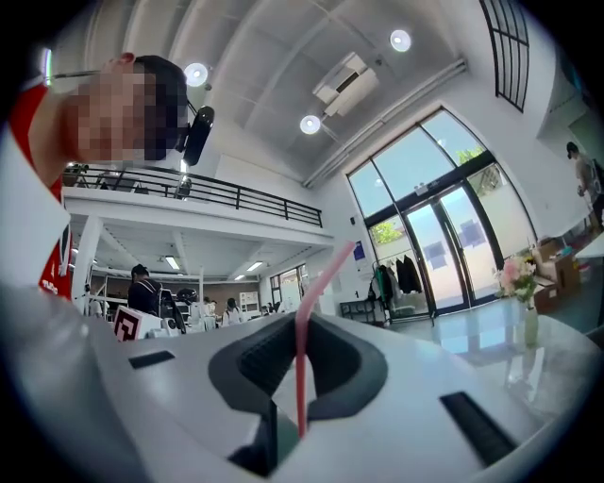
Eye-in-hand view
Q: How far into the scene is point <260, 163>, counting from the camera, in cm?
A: 393.0 centimetres
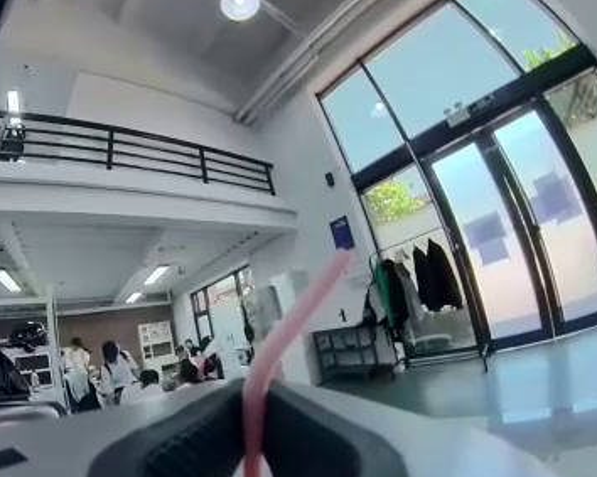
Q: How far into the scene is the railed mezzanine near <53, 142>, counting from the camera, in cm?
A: 203.8 centimetres
